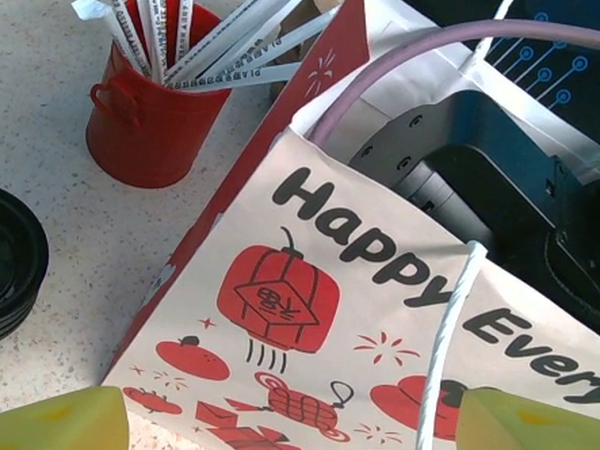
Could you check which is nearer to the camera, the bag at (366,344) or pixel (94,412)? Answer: The closer one is pixel (94,412).
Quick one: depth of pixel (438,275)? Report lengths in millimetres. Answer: 166 millimetres from the camera.
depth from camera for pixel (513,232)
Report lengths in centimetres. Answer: The camera is 19.1 centimetres from pixel (513,232).
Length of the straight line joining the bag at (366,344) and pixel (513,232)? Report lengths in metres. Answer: Roughly 0.069 metres in a straight line.
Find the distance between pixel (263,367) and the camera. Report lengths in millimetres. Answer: 243 millimetres.
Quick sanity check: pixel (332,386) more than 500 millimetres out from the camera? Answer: no
